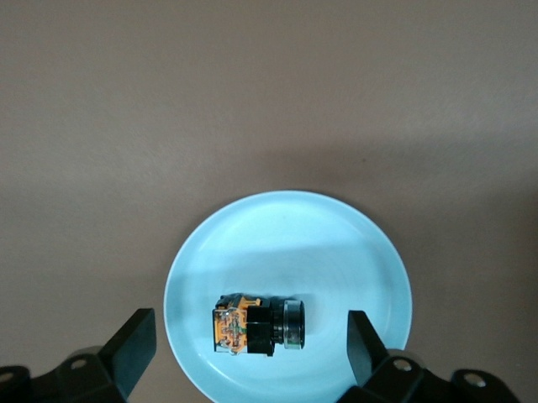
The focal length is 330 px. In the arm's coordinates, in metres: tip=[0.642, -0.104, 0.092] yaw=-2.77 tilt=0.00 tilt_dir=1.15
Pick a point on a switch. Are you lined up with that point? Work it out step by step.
Switch: pixel (256, 324)
Spot straight below the gripper: (259, 273)
Offset right in the picture ~ 0.000 m
Offset up in the picture ~ -0.029 m
Picture right, in the arm's axes = (cos(yaw), sin(yaw)) = (cos(-2.77), sin(-2.77)) = (-0.932, -0.363)
Picture up, in the arm's axes = (-sin(yaw), cos(yaw)) = (0.363, -0.932)
Move = offset right * picture right + offset up * picture up = 0.000 * (-0.932, -0.363) + (-0.029) * (0.363, -0.932) = (-0.011, 0.027) m
Goal = tip + move = (0.642, -0.104) + (-0.011, 0.027) = (0.631, -0.077) m
Length of the move = sqrt((-0.011)**2 + 0.027**2) = 0.029 m
Lined up (within 0.02 m)? 0.029 >= 0.02, so no
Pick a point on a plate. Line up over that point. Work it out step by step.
Plate: pixel (286, 236)
Spot straight below the gripper: (259, 273)
Offset right in the picture ~ 0.022 m
Offset up in the picture ~ 0.030 m
Picture right, in the arm's axes = (cos(yaw), sin(yaw)) = (cos(-2.77), sin(-2.77)) = (-0.932, -0.363)
Picture up, in the arm's axes = (-sin(yaw), cos(yaw)) = (0.363, -0.932)
Move = offset right * picture right + offset up * picture up = 0.022 * (-0.932, -0.363) + 0.030 * (0.363, -0.932) = (-0.010, -0.036) m
Goal = tip + move = (0.642, -0.104) + (-0.010, -0.036) = (0.632, -0.140) m
Length of the move = sqrt((-0.010)**2 + (-0.036)**2) = 0.037 m
Already lined up (within 0.02 m)? 0.037 >= 0.02, so no
